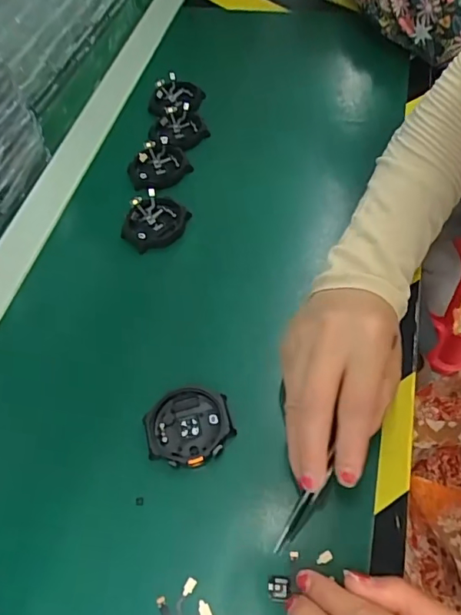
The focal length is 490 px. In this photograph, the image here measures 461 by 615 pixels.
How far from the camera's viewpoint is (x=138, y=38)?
1.919ft

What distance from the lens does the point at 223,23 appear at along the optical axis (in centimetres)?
56.1

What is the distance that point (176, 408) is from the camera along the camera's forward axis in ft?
1.032

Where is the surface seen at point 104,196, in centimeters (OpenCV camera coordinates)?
(-13.4, -11.9, 51.9)

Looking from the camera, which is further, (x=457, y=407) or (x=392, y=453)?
(x=457, y=407)

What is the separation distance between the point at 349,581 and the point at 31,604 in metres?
0.170

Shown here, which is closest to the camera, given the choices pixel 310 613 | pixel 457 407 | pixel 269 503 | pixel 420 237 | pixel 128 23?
pixel 310 613

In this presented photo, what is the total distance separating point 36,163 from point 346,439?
37.5 centimetres

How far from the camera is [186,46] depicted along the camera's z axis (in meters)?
0.569

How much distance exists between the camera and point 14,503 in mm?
299

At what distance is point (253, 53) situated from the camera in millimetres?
583

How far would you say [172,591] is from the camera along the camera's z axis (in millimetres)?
259

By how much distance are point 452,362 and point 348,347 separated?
90.6cm

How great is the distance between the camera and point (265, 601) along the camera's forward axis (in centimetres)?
25.4

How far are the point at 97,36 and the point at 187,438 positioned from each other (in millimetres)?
491

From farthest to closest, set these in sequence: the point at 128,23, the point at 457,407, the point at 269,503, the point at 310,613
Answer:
1. the point at 128,23
2. the point at 457,407
3. the point at 269,503
4. the point at 310,613

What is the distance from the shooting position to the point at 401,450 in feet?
0.941

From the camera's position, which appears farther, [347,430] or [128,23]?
[128,23]

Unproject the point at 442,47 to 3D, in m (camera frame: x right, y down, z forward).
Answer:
(0.199, -0.244, 0.456)

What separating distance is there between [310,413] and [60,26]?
49.3 centimetres

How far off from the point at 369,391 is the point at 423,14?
385mm

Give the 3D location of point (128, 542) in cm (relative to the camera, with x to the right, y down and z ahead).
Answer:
(-5.8, 13.4, 27.7)

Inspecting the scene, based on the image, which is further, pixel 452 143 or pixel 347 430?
pixel 452 143
